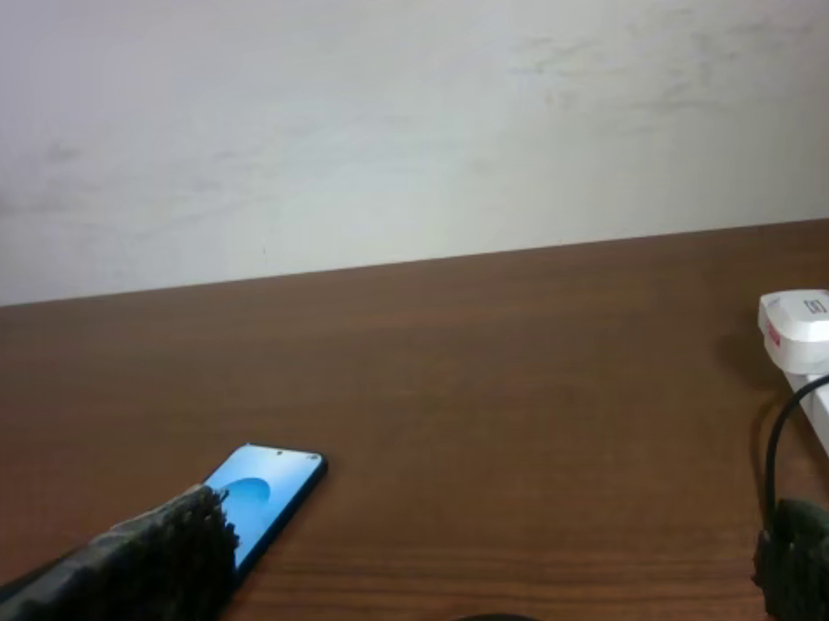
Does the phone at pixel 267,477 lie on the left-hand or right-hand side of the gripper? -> left
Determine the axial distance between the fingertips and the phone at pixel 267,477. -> 20.7 cm
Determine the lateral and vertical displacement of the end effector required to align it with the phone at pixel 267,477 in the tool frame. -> left 14.8 cm, down 17.1 cm
